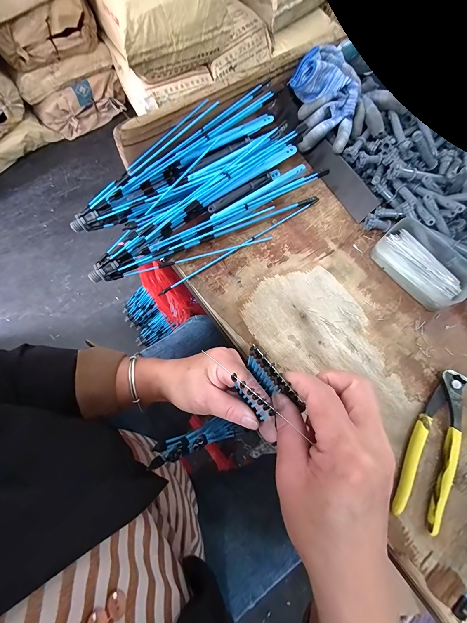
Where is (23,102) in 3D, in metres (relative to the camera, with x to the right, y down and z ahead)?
(-1.039, -1.035, 1.313)

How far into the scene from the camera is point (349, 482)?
0.443 feet

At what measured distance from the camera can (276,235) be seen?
0.369 metres

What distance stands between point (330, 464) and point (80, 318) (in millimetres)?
1242

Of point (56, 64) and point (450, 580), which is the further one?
point (56, 64)

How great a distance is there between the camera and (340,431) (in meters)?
0.146

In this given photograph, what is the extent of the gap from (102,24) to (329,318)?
1.760 m

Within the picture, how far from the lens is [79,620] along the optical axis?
5.25 inches

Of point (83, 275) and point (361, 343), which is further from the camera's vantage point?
point (83, 275)

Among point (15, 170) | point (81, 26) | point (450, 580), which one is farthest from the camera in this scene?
point (15, 170)

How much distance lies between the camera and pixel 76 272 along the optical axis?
123.5 centimetres

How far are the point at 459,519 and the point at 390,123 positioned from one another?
0.511 metres

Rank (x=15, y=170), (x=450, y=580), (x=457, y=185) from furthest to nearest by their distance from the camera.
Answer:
(x=15, y=170)
(x=457, y=185)
(x=450, y=580)

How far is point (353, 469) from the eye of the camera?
135 mm

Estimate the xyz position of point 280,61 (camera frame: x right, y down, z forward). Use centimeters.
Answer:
(6.4, -34.2, 36.3)

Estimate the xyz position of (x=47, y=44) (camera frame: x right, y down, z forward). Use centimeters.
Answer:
(-83.2, -119.6, 118.7)

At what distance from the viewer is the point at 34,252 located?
1254mm

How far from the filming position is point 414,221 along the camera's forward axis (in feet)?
1.146

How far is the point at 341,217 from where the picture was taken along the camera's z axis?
0.387m

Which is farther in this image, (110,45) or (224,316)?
(110,45)

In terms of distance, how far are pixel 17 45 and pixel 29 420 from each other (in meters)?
1.711

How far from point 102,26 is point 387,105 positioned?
1576mm

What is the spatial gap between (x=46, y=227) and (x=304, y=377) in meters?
1.545
